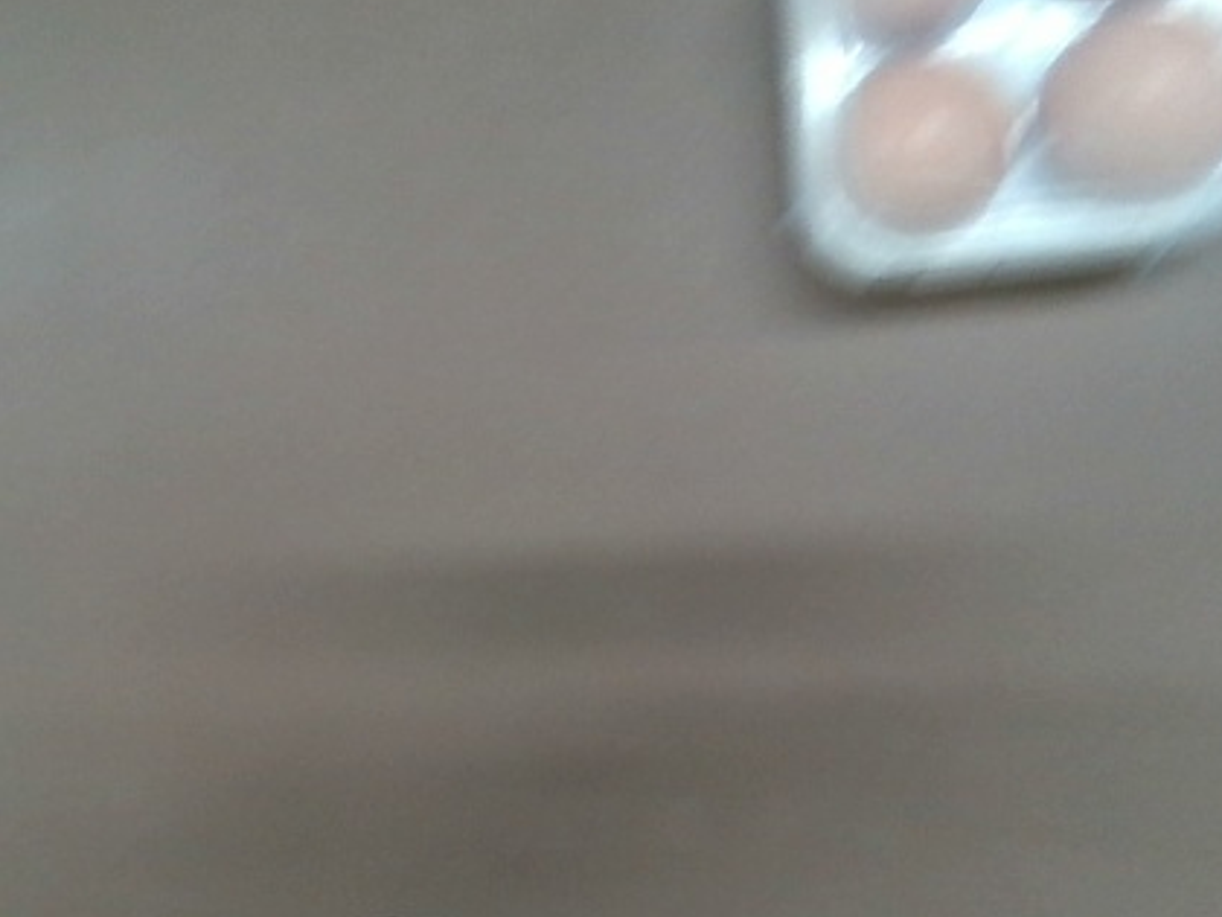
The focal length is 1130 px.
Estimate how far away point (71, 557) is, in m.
0.419
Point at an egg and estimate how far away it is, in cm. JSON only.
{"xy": [1150, 97], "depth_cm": 23.0}
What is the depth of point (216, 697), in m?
0.410
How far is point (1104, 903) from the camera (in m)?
0.319
